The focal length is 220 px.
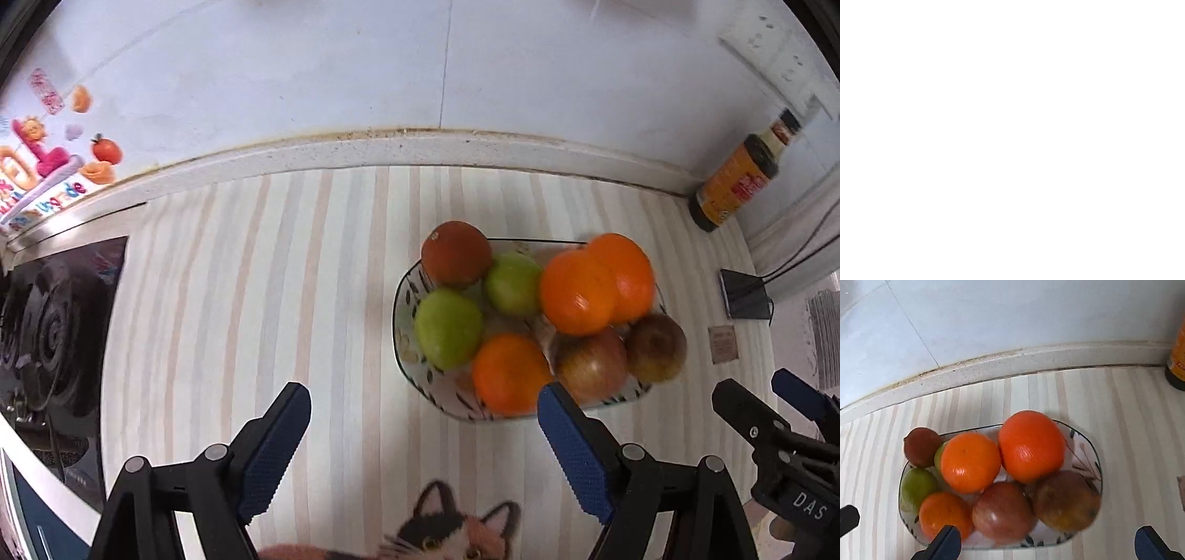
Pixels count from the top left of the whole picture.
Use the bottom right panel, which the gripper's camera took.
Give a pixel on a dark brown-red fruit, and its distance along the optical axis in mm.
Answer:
(922, 445), 275 mm

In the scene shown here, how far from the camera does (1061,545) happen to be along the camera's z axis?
229mm

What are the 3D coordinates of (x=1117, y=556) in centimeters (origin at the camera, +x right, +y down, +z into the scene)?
(12.0, 15.6, 20.5)

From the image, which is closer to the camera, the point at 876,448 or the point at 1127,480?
the point at 1127,480

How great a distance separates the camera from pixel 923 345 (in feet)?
1.10

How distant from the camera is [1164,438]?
26.7cm

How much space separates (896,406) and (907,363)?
113 millimetres

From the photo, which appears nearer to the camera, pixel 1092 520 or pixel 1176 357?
pixel 1092 520

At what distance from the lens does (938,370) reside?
382mm

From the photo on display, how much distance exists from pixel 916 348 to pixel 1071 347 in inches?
9.77

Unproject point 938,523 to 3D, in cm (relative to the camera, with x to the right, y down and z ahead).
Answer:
(-8.5, 10.8, 21.7)

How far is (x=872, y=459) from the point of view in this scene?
0.38 meters

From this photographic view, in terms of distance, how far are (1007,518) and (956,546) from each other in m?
0.11

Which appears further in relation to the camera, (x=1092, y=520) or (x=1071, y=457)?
(x=1071, y=457)

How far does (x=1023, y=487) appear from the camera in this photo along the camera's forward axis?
23.3 cm

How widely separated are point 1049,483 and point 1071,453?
0.08 m

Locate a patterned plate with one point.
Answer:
[1086,450]

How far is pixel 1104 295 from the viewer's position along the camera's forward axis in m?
0.26

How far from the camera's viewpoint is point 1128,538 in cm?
21.3
